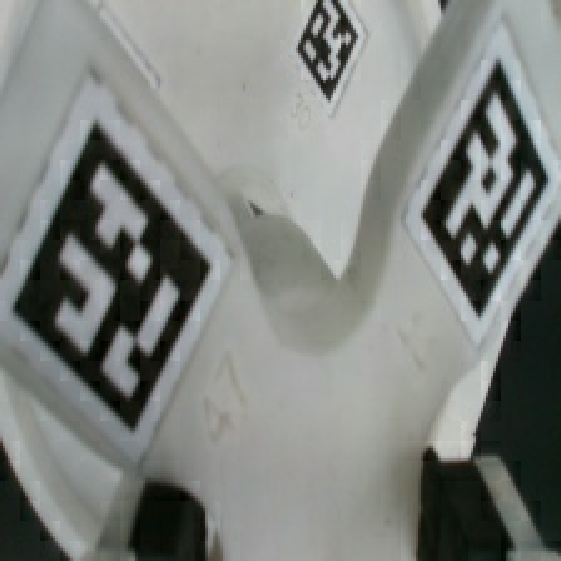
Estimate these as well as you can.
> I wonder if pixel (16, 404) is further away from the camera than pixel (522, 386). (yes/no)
No
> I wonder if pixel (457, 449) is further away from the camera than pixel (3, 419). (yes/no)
Yes
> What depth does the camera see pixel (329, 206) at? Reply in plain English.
That's 19.2 cm.
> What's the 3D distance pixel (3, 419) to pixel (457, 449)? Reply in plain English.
My estimate is 20.7 cm.
